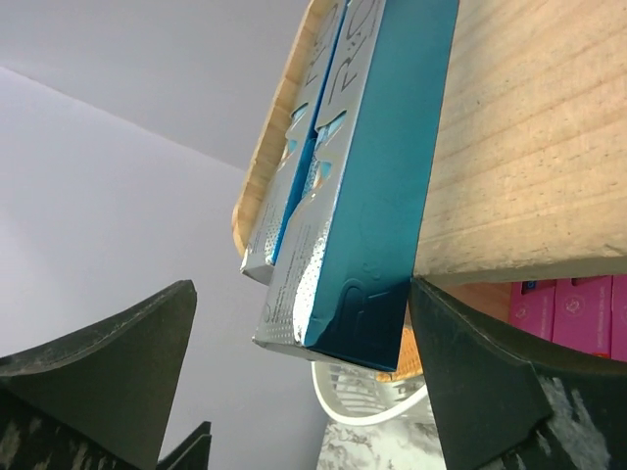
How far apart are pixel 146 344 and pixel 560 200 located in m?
0.12

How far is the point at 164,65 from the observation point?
723mm

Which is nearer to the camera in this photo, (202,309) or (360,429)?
(360,429)

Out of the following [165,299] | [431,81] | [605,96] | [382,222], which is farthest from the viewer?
[431,81]

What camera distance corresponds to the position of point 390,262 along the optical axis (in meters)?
0.14

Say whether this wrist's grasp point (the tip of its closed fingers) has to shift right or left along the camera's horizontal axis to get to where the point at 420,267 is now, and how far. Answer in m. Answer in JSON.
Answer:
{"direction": "right", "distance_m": 0.045}

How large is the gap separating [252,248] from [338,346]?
93 mm

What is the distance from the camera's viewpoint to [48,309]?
2.437 ft

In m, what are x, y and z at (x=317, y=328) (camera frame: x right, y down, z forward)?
(0.001, 0.029, 0.122)

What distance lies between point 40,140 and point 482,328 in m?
0.95

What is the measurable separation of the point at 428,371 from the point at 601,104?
9.3 centimetres

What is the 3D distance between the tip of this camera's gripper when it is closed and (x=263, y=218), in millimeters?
64

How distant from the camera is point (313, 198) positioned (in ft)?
0.51

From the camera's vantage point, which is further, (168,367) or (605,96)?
(168,367)

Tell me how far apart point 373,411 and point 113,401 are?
30.83 inches

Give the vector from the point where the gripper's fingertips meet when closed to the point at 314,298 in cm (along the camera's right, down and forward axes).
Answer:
(0.6, 0.0, -2.5)

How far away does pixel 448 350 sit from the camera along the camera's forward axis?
0.353 feet

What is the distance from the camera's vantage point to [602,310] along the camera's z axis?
0.25m

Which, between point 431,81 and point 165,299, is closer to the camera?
point 165,299

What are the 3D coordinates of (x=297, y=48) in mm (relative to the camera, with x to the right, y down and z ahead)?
(-13, -129, 262)

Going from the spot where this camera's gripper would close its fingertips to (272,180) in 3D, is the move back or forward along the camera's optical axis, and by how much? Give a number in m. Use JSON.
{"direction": "forward", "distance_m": 0.065}

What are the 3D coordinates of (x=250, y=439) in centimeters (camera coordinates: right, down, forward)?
(-14.9, 45.8, 86.5)

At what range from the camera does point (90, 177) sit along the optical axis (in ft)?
2.67

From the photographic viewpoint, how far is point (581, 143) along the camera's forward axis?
0.10 m

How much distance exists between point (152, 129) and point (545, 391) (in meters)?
0.97

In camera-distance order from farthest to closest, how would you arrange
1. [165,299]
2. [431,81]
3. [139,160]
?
[139,160] → [431,81] → [165,299]

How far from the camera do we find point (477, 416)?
0.291 feet
